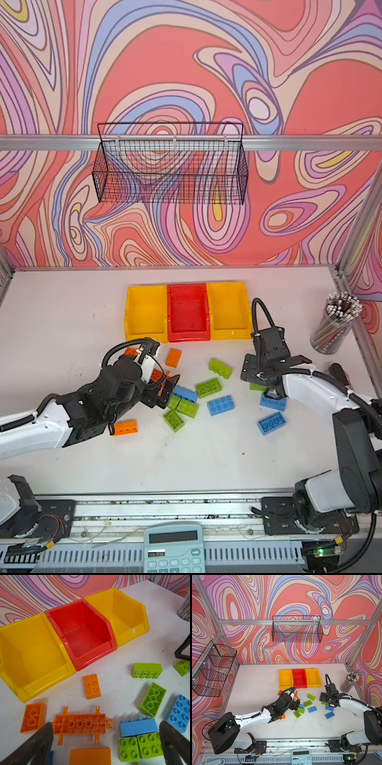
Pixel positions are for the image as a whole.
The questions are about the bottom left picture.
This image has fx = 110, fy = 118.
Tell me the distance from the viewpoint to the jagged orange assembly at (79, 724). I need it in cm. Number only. 20.2
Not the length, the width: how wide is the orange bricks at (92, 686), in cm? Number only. 3.2
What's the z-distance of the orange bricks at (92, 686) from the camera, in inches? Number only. 9.4
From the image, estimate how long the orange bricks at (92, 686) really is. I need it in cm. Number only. 5.1
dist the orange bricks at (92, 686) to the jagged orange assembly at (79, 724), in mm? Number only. 74
